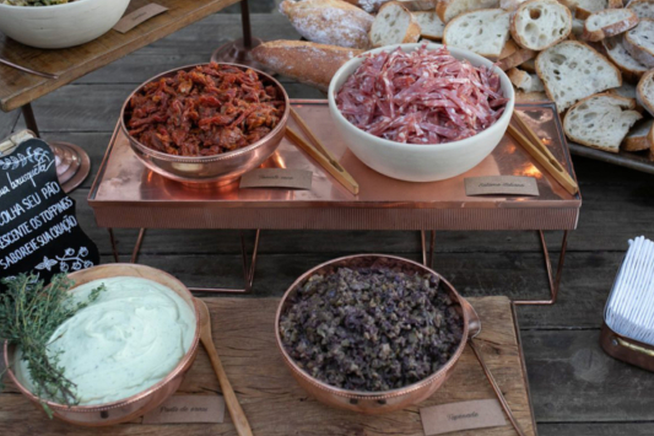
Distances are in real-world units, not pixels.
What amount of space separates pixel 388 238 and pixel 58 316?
3.29 feet

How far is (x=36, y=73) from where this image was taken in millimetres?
1869

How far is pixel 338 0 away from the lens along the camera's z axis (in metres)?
2.62

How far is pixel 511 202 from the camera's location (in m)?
1.68

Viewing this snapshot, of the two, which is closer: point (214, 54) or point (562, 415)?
point (562, 415)

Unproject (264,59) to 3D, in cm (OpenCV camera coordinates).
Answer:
(-21, -54, 245)

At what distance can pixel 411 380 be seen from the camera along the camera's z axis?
1383 mm

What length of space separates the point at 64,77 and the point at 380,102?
832 mm

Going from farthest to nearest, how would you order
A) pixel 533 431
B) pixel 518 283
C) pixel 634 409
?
pixel 518 283
pixel 634 409
pixel 533 431

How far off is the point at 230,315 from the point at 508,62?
4.17 ft

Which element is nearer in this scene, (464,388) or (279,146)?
(464,388)

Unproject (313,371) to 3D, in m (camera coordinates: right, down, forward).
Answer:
(-0.03, 0.29, 1.41)

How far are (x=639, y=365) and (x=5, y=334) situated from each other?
55.8 inches

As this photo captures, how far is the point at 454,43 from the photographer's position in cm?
234

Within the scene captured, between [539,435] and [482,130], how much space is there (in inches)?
27.7

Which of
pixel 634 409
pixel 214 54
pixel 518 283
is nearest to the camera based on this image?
pixel 634 409

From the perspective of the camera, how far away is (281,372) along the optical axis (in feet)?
5.06

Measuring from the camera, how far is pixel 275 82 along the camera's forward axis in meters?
1.85

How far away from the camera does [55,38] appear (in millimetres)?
1903

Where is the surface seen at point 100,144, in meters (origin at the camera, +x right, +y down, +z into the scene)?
(-0.77, -0.25, 2.46)

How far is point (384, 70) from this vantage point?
174 centimetres

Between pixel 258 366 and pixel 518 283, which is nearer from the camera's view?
pixel 258 366

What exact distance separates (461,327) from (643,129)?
3.75 ft
